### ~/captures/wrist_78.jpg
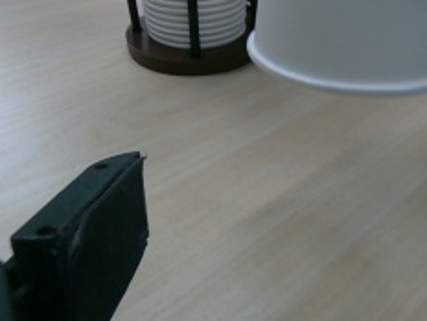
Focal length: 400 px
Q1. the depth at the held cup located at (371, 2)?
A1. 105 mm.

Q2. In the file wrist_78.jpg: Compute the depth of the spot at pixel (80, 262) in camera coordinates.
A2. 72 mm.

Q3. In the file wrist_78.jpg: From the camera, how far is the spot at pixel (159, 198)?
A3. 196 mm.

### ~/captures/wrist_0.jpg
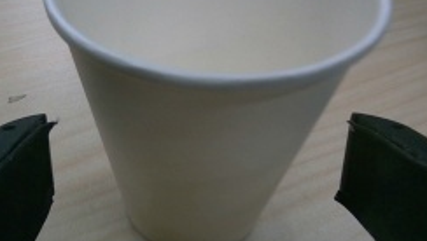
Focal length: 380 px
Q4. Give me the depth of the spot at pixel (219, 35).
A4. 129 mm.

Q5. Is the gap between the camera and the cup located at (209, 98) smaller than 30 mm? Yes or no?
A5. No.

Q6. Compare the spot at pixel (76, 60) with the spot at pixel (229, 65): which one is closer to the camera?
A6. The spot at pixel (76, 60).

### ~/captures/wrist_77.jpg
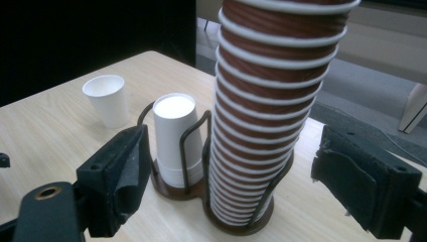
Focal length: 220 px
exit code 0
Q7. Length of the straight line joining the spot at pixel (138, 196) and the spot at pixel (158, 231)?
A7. 268 mm.

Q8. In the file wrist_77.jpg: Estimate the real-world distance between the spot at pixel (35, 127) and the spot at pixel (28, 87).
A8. 553 mm.

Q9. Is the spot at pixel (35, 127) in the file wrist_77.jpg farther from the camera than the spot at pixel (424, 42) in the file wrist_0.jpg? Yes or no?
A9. Yes.

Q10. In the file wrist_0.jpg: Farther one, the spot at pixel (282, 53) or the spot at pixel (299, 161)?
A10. The spot at pixel (299, 161).

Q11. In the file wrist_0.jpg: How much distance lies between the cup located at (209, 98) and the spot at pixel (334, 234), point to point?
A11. 102 mm.

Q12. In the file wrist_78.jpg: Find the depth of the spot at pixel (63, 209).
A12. 75 mm.

